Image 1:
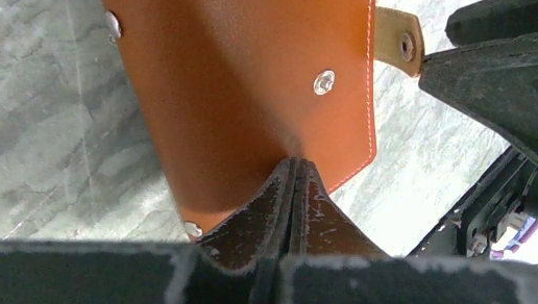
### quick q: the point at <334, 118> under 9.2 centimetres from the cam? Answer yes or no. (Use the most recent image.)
No.

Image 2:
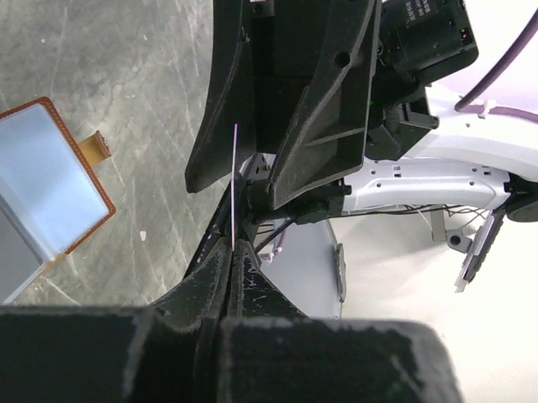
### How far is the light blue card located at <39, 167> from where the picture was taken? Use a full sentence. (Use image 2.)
The distance between the lens and the light blue card located at <39, 167> is 24.2 centimetres.

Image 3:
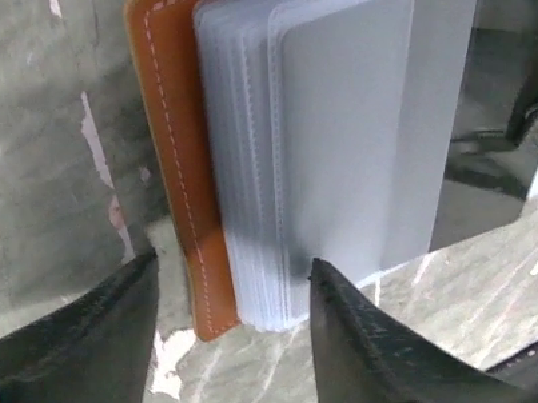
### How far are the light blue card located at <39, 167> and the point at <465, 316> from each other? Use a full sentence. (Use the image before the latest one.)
distance from the light blue card located at <39, 167> to the point at <465, 316> is roughly 122.1 centimetres

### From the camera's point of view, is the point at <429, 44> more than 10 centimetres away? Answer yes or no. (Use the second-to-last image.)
Yes.

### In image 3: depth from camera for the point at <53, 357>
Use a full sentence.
The image puts the point at <53, 357> at a depth of 8.1 centimetres.

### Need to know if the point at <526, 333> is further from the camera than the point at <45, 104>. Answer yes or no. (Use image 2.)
Yes.

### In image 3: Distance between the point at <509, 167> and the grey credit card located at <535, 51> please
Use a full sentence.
Between the point at <509, 167> and the grey credit card located at <535, 51>, the distance is 3.8 centimetres.

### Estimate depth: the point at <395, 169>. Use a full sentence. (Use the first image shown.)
From where the picture was taken, the point at <395, 169> is about 24.4 centimetres away.

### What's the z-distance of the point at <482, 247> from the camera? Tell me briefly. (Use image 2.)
The camera depth at the point at <482, 247> is 68.9 centimetres.

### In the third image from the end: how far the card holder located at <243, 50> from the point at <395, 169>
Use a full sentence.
The real-world distance between the card holder located at <243, 50> and the point at <395, 169> is approximately 15.2 centimetres.

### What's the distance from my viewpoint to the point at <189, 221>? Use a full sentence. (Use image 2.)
The z-distance from the camera to the point at <189, 221> is 41.6 centimetres.

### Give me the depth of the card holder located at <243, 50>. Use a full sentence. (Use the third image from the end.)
In camera coordinates, the card holder located at <243, 50> has a depth of 11.7 centimetres.

